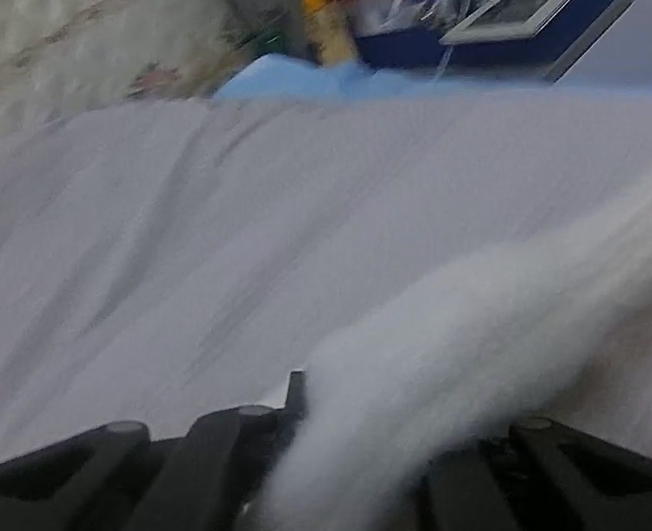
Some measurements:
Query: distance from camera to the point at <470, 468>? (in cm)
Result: It's about 7.8 cm away.
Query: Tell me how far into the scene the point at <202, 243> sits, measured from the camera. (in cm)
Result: I'd estimate 35.5 cm.
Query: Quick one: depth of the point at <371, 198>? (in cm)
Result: Depth: 31.1 cm.
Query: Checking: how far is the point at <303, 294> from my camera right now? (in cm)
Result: I'd estimate 27.4 cm.
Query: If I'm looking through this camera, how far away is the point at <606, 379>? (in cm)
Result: It's 16.0 cm away.
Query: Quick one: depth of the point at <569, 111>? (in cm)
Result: The camera is 28.8 cm from the point at <569, 111>.
